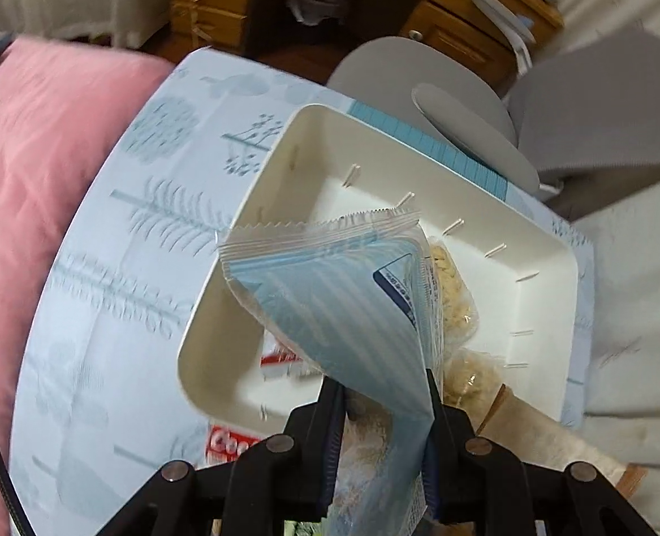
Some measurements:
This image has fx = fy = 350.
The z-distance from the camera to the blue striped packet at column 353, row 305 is 9.5 cm.
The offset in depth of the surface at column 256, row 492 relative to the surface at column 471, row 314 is -26.1 cm.
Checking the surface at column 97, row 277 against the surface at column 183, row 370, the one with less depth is the surface at column 183, row 370.
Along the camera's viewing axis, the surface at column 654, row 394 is 26.1 cm out.
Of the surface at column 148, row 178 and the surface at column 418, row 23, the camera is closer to the surface at column 148, row 178.
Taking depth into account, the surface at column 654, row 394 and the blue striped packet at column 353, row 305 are 43.9 cm apart.
